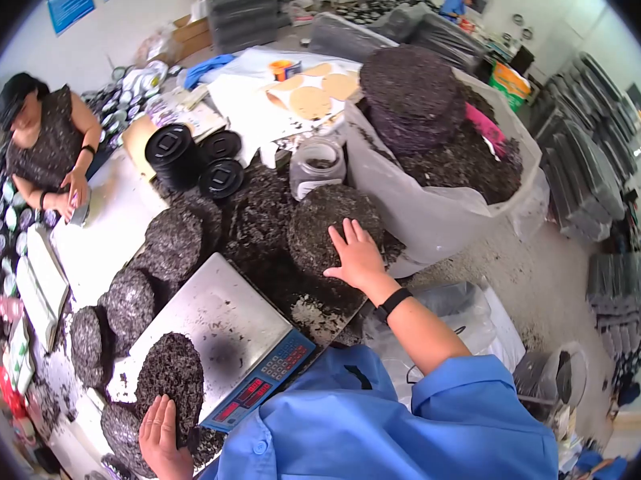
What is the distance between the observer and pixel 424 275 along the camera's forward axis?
4.637 feet

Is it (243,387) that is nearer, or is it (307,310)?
(243,387)

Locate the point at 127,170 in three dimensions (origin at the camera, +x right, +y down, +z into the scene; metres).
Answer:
(-0.760, -0.279, 0.714)

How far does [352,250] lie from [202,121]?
76.0cm

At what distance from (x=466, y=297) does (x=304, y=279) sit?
3.160ft

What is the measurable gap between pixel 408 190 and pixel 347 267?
0.22 m

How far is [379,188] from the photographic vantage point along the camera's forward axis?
1.993 ft

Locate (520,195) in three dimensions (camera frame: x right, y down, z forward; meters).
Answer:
(0.523, -0.121, 0.479)

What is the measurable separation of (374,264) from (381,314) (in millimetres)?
101

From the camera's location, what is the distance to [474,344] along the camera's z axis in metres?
0.93

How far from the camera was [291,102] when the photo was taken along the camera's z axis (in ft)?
2.23

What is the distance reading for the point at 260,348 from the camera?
44.0cm

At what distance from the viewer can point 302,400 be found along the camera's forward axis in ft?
0.89

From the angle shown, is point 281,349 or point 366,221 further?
point 366,221

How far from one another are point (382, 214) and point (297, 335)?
16.03 inches

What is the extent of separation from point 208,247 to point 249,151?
0.34 meters

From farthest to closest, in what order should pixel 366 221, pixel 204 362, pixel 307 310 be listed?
pixel 307 310, pixel 366 221, pixel 204 362

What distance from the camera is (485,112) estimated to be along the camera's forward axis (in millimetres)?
622

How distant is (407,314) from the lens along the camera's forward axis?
0.36 meters

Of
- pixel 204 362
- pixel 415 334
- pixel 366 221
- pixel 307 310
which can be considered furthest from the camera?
pixel 307 310

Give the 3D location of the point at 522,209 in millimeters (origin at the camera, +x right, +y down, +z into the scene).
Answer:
(1576, -252, 1431)

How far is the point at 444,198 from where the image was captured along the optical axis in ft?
1.55

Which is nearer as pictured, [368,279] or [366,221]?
[368,279]
